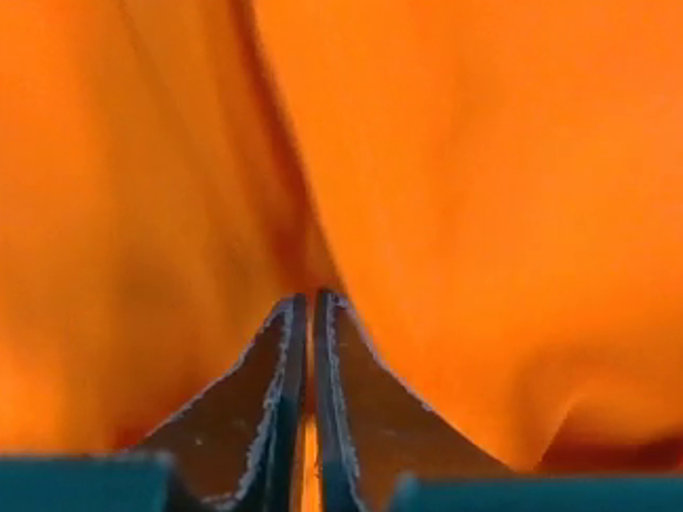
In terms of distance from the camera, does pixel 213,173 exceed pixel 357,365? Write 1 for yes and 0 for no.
1
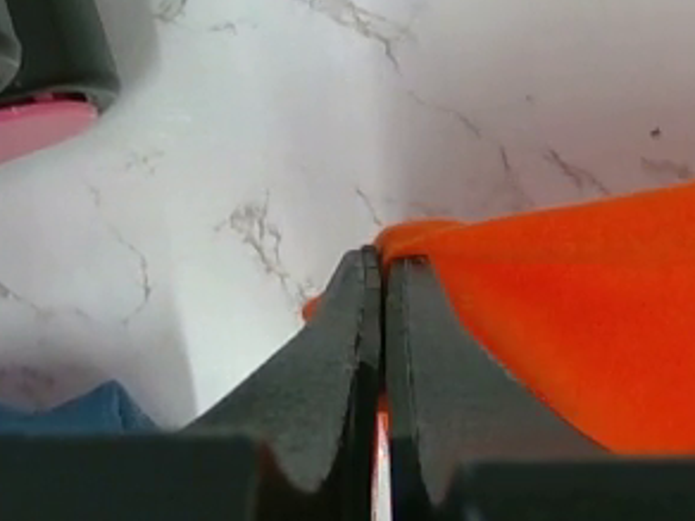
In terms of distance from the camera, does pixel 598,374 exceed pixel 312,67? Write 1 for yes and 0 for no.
0
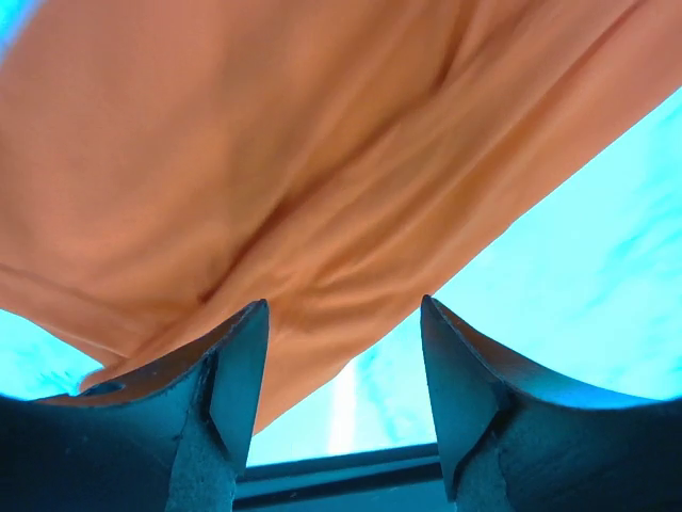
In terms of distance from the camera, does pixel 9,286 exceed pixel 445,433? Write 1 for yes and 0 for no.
1
